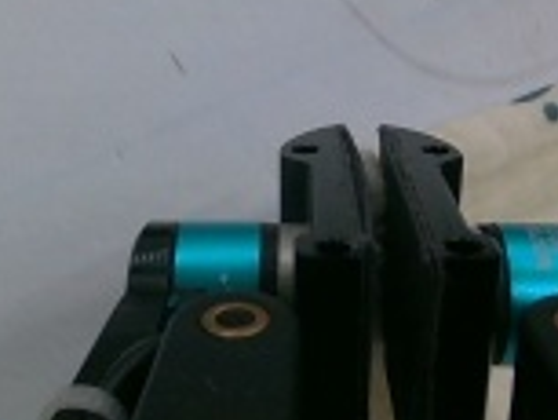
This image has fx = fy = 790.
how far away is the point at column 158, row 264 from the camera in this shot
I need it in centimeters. I'd say 8.5 cm.
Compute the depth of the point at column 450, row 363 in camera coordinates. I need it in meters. About 0.081 m.
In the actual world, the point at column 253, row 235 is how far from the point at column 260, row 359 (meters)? 0.022 m
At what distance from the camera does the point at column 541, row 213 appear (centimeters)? That's 16.1 cm.
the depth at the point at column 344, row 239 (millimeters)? 83 mm, roughly.
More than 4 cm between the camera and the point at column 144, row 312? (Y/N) Y
